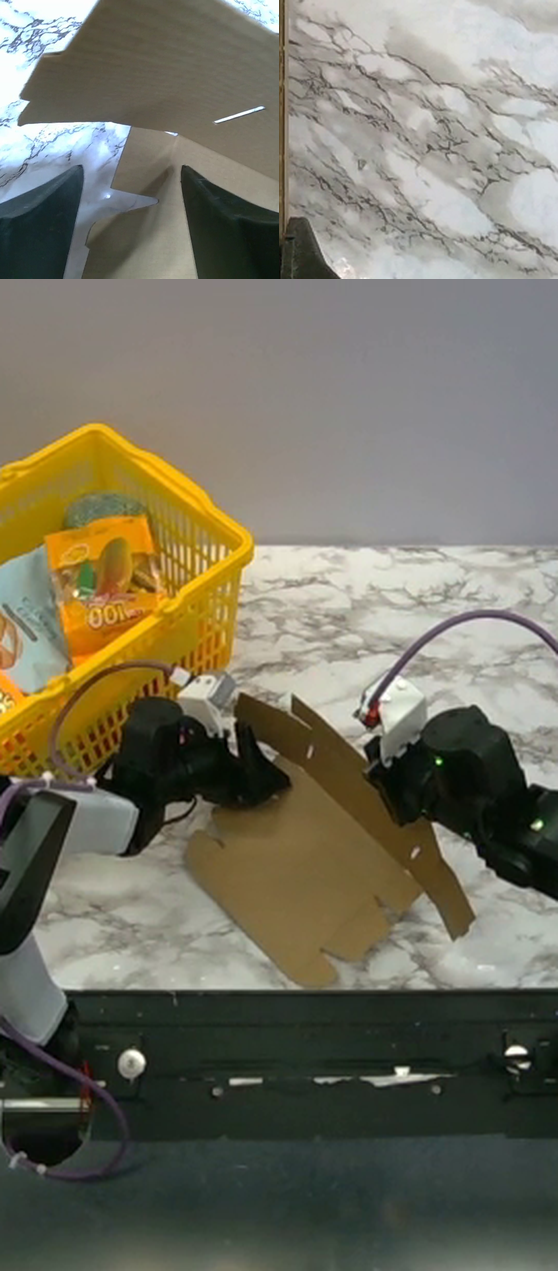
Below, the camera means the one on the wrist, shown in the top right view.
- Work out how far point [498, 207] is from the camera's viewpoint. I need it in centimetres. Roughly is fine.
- 34 centimetres.
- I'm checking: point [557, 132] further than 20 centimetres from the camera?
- Yes.
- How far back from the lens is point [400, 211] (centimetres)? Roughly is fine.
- 32 centimetres.
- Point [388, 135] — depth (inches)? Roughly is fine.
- 13 inches.
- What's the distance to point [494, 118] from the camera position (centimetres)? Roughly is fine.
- 35 centimetres.
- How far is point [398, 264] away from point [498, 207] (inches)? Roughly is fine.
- 3 inches.
